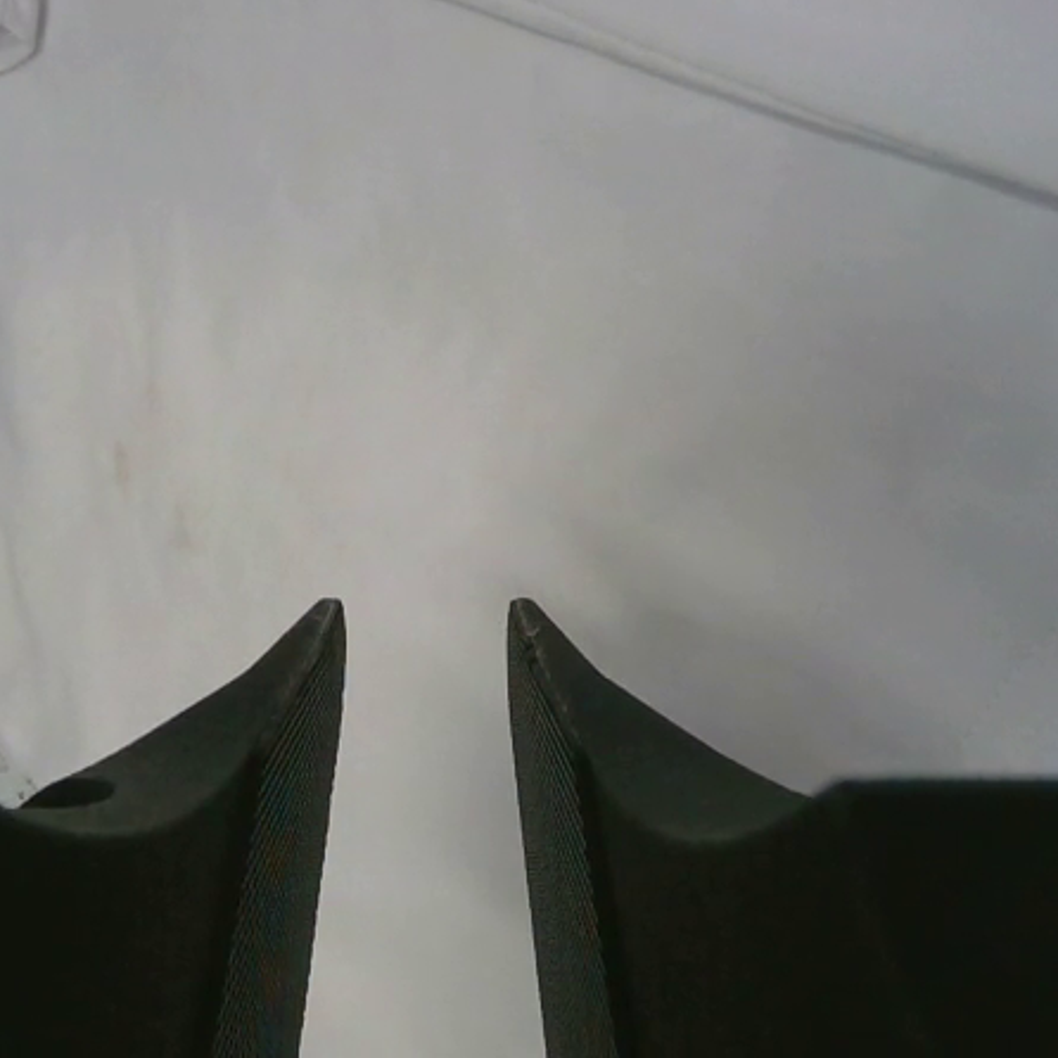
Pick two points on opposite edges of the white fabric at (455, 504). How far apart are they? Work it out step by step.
Real size ≈ 21.2 cm
Opposite edges: (322, 900), (605, 59)
Apparent size = √((605 - 322)² + (900 - 59)²) = 887 px
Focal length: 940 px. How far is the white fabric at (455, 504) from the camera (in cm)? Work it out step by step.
Distance from the camera = focal length · real size / apparent size = 940 · 21.2 / 887 = 22.5 cm
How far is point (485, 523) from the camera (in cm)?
21.0
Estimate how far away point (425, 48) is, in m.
0.215
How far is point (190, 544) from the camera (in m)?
0.267
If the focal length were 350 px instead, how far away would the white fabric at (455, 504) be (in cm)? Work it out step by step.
Distance from the camera = focal length · real size / apparent size = 350 · 21.2 / 887 = 8.4 cm
